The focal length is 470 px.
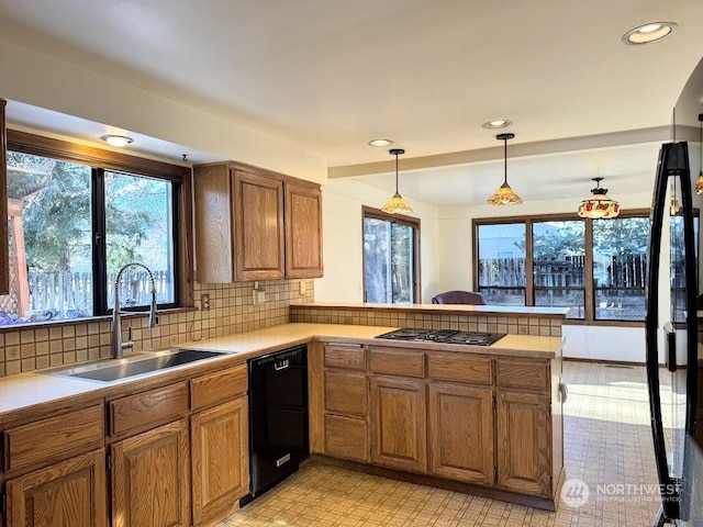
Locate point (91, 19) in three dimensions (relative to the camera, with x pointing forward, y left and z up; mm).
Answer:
(1726, 944, 888)

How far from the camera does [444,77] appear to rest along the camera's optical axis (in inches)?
91.5

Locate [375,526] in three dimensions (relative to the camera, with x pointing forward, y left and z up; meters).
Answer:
(2.51, -0.12, -1.39)

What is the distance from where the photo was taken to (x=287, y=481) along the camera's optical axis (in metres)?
3.05

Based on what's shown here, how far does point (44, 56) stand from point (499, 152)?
3032 mm

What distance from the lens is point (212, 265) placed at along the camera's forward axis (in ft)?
10.2

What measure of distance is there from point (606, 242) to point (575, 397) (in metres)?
2.83

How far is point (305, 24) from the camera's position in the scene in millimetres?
1778

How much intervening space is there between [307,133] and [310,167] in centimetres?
58

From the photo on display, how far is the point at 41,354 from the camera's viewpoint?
7.52 ft

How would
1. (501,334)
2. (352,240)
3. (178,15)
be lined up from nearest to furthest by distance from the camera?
(178,15) < (501,334) < (352,240)

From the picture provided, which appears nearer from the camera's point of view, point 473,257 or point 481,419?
point 481,419

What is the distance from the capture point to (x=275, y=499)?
9.26ft

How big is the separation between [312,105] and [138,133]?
3.10 ft

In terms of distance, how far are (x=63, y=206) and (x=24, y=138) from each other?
0.38 m

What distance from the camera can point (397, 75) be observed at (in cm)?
229

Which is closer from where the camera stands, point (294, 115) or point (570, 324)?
point (294, 115)

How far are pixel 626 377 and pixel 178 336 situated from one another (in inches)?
203

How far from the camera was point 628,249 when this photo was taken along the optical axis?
6539 mm

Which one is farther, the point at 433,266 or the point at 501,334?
the point at 433,266

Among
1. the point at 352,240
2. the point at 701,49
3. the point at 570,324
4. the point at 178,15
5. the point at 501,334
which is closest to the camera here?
the point at 178,15

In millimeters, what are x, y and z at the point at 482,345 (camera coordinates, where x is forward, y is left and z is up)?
(2762, -763, -476)

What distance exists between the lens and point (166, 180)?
3.07 metres
